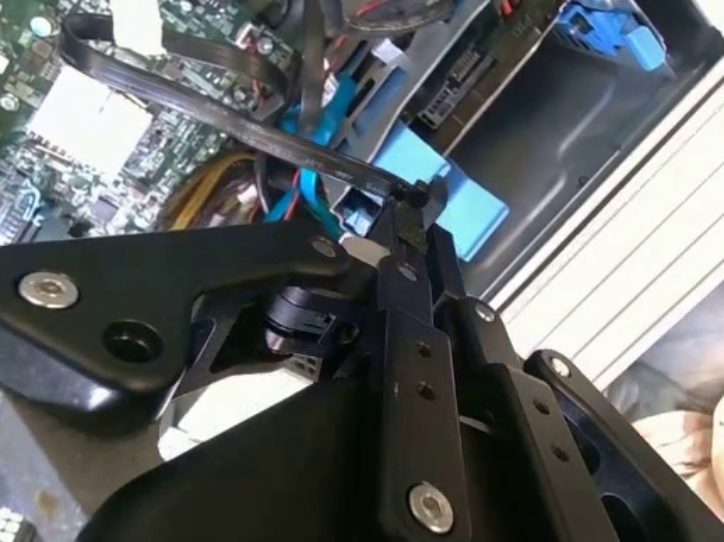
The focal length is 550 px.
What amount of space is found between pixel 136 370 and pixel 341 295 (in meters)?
0.046

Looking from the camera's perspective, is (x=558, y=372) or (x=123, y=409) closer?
(x=123, y=409)

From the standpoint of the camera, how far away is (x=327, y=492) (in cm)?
6.9

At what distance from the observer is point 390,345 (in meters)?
0.088

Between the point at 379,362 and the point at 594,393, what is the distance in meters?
0.050

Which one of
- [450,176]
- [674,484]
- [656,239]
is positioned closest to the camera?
[674,484]

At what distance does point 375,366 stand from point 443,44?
13.3cm

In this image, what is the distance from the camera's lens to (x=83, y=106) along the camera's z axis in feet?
0.913

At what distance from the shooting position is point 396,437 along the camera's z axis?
71 millimetres

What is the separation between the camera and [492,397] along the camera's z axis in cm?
9.4

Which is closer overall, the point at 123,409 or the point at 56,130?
the point at 123,409

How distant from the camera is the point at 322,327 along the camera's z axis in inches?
4.26

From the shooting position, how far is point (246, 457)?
0.226 feet

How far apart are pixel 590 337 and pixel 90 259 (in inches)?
17.39

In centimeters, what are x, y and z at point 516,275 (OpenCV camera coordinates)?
(5.7, 0.2, 20.2)

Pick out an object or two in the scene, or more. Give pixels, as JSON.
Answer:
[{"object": "thin black cable", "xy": [225, 116]}]

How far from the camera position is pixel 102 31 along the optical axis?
0.871 feet

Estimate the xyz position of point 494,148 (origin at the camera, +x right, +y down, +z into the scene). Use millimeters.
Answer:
(62, -57, 256)
